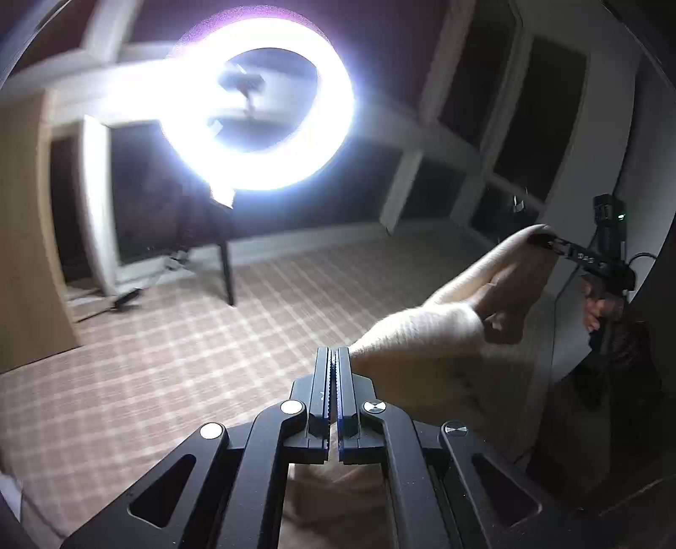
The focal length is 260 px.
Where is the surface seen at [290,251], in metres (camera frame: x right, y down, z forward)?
(-0.118, -0.085, 0.674)

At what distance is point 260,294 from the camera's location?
51.6 centimetres

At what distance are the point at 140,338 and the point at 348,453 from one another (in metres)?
0.438

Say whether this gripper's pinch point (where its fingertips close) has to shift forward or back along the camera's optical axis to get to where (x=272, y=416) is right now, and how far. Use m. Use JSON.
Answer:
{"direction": "back", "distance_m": 0.064}

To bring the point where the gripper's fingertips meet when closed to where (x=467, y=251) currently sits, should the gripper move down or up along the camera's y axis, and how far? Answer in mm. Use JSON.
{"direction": "up", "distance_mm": 184}

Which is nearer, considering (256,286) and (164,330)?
(164,330)

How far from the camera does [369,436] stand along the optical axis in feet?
0.215

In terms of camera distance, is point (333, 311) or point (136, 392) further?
point (333, 311)

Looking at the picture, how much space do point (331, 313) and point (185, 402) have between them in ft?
1.089

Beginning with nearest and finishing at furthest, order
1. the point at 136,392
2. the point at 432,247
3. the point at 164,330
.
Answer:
the point at 136,392 → the point at 164,330 → the point at 432,247

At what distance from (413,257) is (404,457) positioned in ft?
2.834

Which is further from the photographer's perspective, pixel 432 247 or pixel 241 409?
pixel 432 247

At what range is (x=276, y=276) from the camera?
57.7cm

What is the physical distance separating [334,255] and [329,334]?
29.2 cm

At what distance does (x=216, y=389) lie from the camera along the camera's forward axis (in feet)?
1.094

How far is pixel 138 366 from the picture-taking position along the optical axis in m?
0.304

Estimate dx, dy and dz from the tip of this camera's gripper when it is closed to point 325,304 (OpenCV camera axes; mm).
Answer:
(-20, 9, 423)

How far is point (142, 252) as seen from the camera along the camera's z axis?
0.459 meters

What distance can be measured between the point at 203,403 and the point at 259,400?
0.276 ft

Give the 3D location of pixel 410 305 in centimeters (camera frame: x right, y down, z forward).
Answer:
(19.0, 5.4, 64.3)

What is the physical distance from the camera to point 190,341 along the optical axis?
377 mm

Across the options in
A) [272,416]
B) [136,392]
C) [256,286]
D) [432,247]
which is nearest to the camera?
[272,416]

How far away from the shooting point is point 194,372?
0.338m

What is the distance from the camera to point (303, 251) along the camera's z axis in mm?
693

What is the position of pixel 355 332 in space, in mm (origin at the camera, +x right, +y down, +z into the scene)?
(39, 98, 512)

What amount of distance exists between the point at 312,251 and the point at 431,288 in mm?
366

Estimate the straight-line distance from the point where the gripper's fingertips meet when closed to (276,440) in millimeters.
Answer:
75
